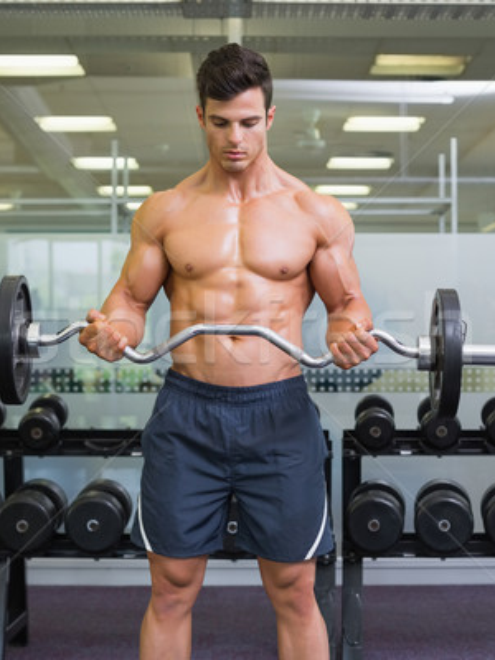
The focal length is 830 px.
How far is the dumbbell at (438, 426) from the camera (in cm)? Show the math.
Opposite edges: (430, 397), (430, 448)
Physical size ≈ 17.2 cm
Size in the image = 448 − 397 = 51 px
Distance = focal length × physical size / size in the image = 830 × 17.2 / 51 = 279.9 cm
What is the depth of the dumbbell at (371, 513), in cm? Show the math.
Opposite edges: (374, 481), (374, 554)
Physical size ≈ 22.0 cm
Size in the image = 554 − 481 = 73 px
Distance = focal length × physical size / size in the image = 830 × 22.0 / 73 = 250.1 cm
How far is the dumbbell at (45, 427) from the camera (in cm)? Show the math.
Opposite edges: (42, 395), (42, 452)
Physical size ≈ 19.1 cm
Size in the image = 452 − 395 = 57 px
Distance = focal length × physical size / size in the image = 830 × 19.1 / 57 = 278.1 cm
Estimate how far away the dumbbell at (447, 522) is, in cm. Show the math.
Opposite edges: (443, 480), (443, 555)
Physical size ≈ 22.7 cm
Size in the image = 555 − 480 = 75 px
Distance = focal length × physical size / size in the image = 830 × 22.7 / 75 = 251.2 cm
